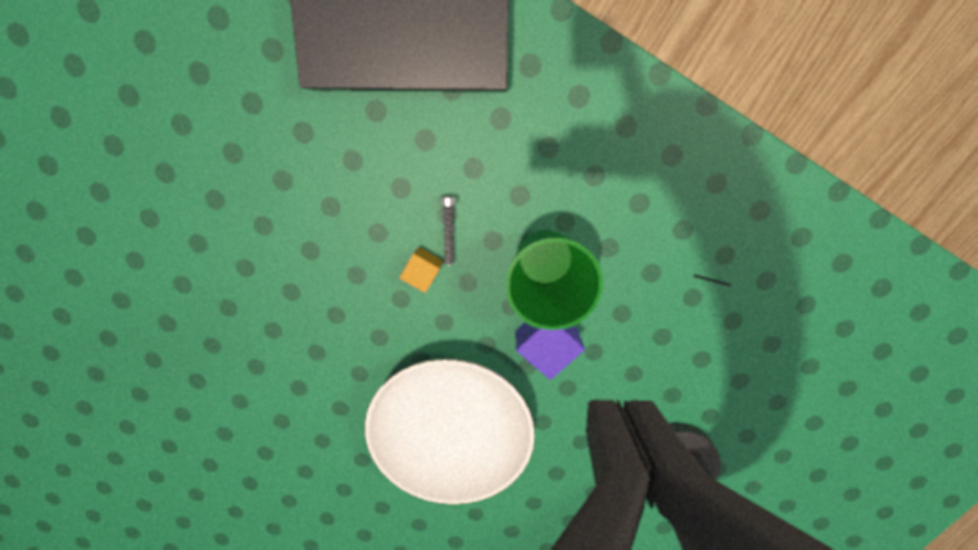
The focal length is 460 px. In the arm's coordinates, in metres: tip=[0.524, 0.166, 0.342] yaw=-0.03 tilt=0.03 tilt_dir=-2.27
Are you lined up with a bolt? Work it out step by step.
Bolt: at (448, 226)
Where the gripper would land: (535, 204)
Error right in the image: about -0.078 m
Error up in the image: about -0.019 m
Image right, in the arm's axes = (cos(yaw), sin(yaw)) = (cos(-0.03), sin(-0.03)) = (1.000, -0.030)
Image up, in the arm's axes = (-sin(yaw), cos(yaw)) = (0.030, 1.000)
Move = error right * image right + error up * image up = -0.078 * (1.000, -0.030) + (-0.019) * (0.030, 1.000) = (-0.079, -0.017) m
Target = tip + move = (0.524, 0.166) + (-0.079, -0.017) = (0.445, 0.149) m
Distance to move = sqrt((-0.079)^2 + (-0.017)^2) = 0.081 m
Lined up (within 0.02 m)? 0.081 >= 0.02, so no
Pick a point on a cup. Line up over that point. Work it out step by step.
Cup: at (553, 281)
Where the gripper would land: (535, 204)
Error right in the image: about 0.020 m
Error up in the image: about -0.071 m
Image right, in the arm's axes = (cos(yaw), sin(yaw)) = (cos(-0.03), sin(-0.03)) = (1.000, -0.030)
Image up, in the arm's axes = (-sin(yaw), cos(yaw)) = (0.030, 1.000)
Move = error right * image right + error up * image up = 0.020 * (1.000, -0.030) + (-0.071) * (0.030, 1.000) = (0.018, -0.072) m
Target = tip + move = (0.524, 0.166) + (0.018, -0.072) = (0.542, 0.094) m
Distance to move = sqrt(0.018^2 + (-0.072)^2) = 0.074 m
Lined up before moving (within 0.02 m)? 0.074 >= 0.02, so no
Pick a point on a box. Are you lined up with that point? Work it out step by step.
Box: at (401, 45)
Where the gripper would land: (535, 204)
Error right in the image: about -0.109 m
Error up in the image: about 0.125 m
Image right, in the arm's axes = (cos(yaw), sin(yaw)) = (cos(-0.03), sin(-0.03)) = (1.000, -0.030)
Image up, in the arm's axes = (-sin(yaw), cos(yaw)) = (0.030, 1.000)
Move = error right * image right + error up * image up = -0.109 * (1.000, -0.030) + 0.125 * (0.030, 1.000) = (-0.105, 0.128) m
Target = tip + move = (0.524, 0.166) + (-0.105, 0.128) = (0.419, 0.294) m
Distance to move = sqrt((-0.105)^2 + 0.128^2) = 0.166 m
Lined up (within 0.02 m)? 0.166 >= 0.02, so no
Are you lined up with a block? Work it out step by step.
Block: at (420, 269)
Where the gripper would land: (535, 204)
Error right in the image: about -0.101 m
Error up in the image: about -0.056 m
Image right, in the arm's axes = (cos(yaw), sin(yaw)) = (cos(-0.03), sin(-0.03)) = (1.000, -0.030)
Image up, in the arm's axes = (-sin(yaw), cos(yaw)) = (0.030, 1.000)
Move = error right * image right + error up * image up = -0.101 * (1.000, -0.030) + (-0.056) * (0.030, 1.000) = (-0.103, -0.053) m
Target = tip + move = (0.524, 0.166) + (-0.103, -0.053) = (0.421, 0.113) m
Distance to move = sqrt((-0.103)^2 + (-0.053)^2) = 0.116 m
Lined up (within 0.02 m)? 0.116 >= 0.02, so no
